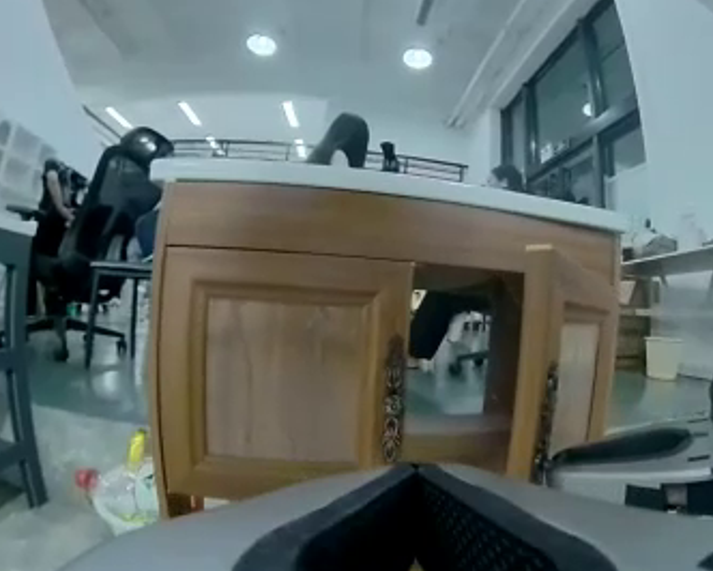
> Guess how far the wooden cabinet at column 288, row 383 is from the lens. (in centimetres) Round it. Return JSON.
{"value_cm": 34}
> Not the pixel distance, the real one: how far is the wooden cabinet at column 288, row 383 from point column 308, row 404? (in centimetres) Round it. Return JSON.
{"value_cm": 3}
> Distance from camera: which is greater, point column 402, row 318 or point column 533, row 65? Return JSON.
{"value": "point column 533, row 65"}
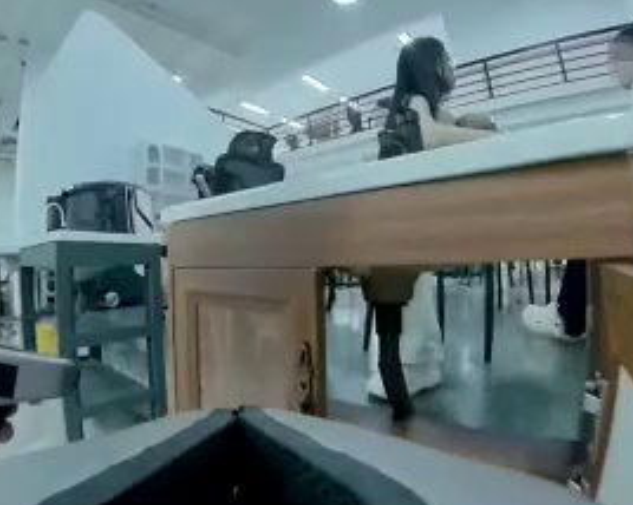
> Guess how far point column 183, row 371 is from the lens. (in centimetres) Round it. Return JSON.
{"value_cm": 51}
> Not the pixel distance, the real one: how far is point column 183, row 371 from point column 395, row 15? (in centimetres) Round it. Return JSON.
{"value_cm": 669}
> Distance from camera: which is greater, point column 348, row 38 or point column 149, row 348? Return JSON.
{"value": "point column 348, row 38"}
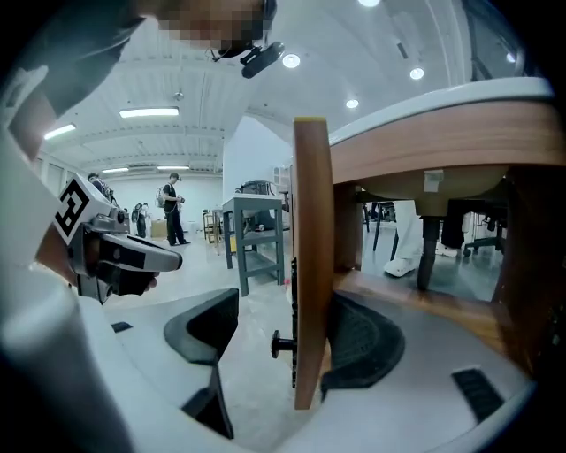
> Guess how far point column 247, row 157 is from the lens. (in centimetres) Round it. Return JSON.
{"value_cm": 321}
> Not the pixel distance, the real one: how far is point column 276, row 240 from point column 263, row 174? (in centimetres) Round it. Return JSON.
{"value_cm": 293}
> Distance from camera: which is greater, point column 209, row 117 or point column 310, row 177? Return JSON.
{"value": "point column 209, row 117"}
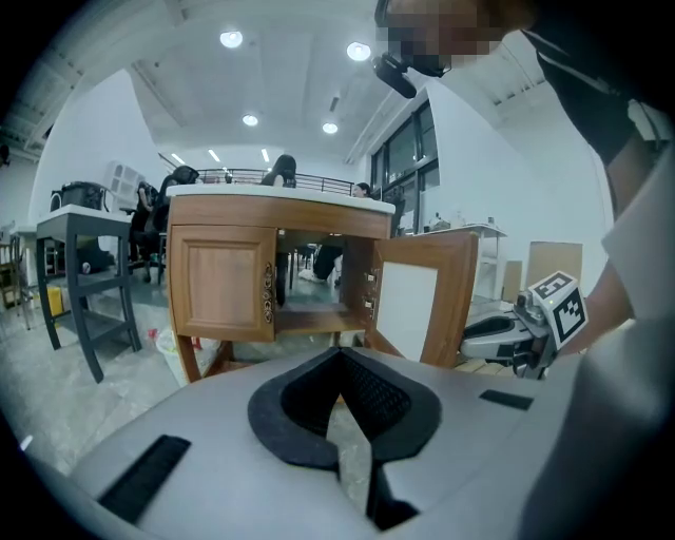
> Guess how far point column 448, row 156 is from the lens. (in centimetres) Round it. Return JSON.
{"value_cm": 219}
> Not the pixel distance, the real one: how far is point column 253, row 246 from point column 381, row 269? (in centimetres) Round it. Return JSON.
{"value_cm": 30}
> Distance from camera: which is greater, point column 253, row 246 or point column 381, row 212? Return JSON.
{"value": "point column 381, row 212"}
